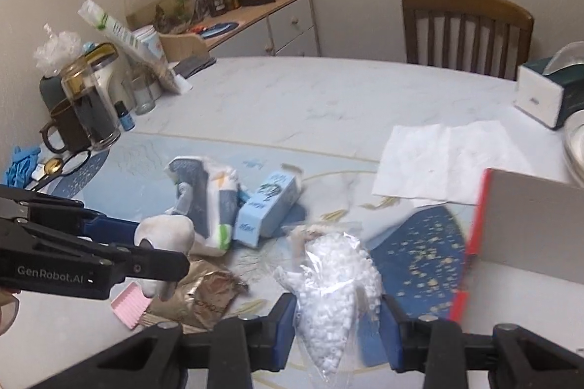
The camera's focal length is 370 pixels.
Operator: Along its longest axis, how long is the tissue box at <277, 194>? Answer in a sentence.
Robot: Lengthwise, the tissue box at <277, 194> comes in at around 89 mm.
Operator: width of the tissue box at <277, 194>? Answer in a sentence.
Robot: The width across the tissue box at <277, 194> works out to 40 mm.
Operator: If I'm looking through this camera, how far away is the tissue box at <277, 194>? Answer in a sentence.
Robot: The estimated depth of the tissue box at <277, 194> from the camera is 371 mm.
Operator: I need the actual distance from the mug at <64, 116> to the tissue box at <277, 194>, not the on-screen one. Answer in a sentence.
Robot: In the real scene, the mug at <64, 116> and the tissue box at <277, 194> are separated by 517 mm, point to point.
